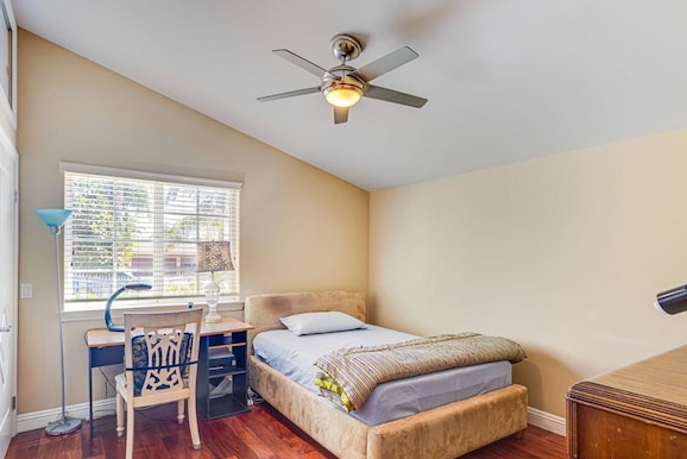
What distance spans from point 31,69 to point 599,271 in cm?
471

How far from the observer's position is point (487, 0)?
2089 mm

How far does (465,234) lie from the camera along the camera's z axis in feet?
12.8

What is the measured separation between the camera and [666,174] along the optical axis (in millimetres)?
2707

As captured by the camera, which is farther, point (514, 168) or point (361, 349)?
point (514, 168)

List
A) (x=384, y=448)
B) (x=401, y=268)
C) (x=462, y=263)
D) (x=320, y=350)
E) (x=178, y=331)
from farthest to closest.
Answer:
(x=401, y=268)
(x=462, y=263)
(x=320, y=350)
(x=178, y=331)
(x=384, y=448)

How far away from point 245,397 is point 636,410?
333cm

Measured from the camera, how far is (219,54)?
2.98 metres

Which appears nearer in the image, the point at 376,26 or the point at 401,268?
the point at 376,26

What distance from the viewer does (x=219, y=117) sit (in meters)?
4.02

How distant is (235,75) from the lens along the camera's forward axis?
10.6 feet

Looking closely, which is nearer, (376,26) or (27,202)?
(376,26)

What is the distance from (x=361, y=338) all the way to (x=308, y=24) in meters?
2.66

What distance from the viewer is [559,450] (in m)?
2.89

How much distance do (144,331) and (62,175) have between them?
5.51 ft

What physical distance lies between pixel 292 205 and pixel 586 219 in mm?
2844

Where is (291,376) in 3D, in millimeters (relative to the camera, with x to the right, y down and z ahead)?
(-421, 1189, 3193)

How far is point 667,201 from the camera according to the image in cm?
269

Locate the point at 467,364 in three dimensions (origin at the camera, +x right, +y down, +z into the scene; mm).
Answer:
(865, 944, 2804)

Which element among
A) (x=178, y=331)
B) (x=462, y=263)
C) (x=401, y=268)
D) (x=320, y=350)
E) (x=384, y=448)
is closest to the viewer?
(x=384, y=448)

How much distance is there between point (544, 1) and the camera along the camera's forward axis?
2028 millimetres

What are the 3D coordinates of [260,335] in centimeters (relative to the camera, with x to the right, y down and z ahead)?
(-83, 106, 394)

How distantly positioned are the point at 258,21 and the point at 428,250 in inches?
107
